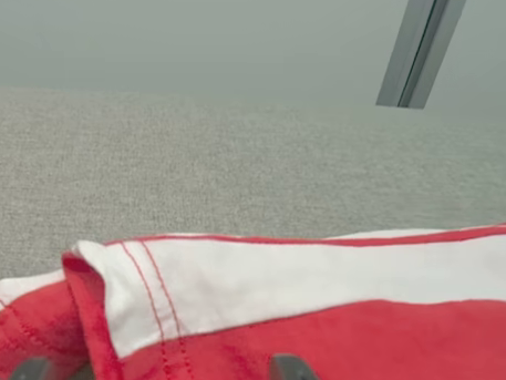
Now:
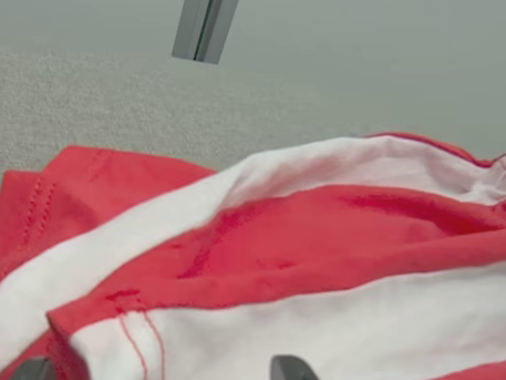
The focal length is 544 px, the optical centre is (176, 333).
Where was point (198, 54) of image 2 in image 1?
[403, 101]
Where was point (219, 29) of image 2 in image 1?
[427, 74]
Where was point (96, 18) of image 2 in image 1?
[306, 71]
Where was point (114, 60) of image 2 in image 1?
[355, 119]
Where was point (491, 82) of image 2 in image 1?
out of view
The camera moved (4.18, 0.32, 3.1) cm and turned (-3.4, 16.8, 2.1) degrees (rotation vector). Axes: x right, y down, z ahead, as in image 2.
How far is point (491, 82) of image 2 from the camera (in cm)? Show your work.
Same point in image 1: out of view, so can't triangulate
Depth by eye ≈ 75.9 cm
